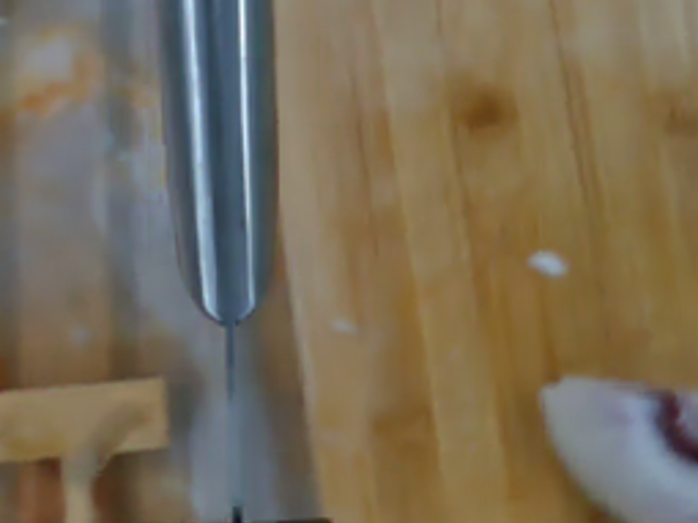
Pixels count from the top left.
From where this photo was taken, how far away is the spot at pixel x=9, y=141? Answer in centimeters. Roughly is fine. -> 41
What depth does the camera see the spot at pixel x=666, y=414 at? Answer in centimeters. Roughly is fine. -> 37
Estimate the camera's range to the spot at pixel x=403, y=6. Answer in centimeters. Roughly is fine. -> 40
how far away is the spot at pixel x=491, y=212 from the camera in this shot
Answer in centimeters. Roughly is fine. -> 40
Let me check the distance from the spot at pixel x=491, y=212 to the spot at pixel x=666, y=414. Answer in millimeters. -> 81
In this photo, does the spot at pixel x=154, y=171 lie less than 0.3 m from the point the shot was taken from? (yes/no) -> No.
